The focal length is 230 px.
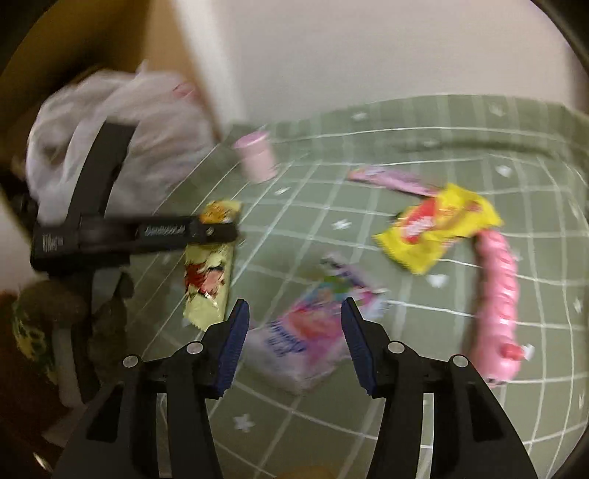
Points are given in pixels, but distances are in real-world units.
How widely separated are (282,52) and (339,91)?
112 millimetres

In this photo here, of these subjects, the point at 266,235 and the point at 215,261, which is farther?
the point at 266,235

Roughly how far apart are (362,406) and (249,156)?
0.319 m

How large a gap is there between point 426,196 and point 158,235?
262 mm

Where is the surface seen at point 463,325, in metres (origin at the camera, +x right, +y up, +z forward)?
(0.126, -0.058, 0.127)

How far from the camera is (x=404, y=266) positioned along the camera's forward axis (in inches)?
6.99

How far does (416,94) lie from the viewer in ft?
0.720

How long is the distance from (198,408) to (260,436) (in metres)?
0.100

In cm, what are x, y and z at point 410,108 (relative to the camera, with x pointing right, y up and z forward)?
(14.9, 17.8, 22.4)

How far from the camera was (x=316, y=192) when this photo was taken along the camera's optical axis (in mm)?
280

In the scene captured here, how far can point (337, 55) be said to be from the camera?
22.7 centimetres

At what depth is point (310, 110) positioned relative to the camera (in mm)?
318

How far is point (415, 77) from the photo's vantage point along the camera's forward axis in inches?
7.95

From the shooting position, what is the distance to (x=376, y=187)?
0.852ft

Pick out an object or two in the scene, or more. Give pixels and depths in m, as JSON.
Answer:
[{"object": "pink-and-white packet", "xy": [313, 339], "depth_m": 0.150}]

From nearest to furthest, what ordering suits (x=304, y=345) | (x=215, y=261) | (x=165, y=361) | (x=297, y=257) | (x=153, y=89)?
(x=165, y=361) < (x=304, y=345) < (x=215, y=261) < (x=297, y=257) < (x=153, y=89)

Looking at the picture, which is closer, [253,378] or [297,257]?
[253,378]

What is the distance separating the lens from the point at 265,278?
0.668 ft
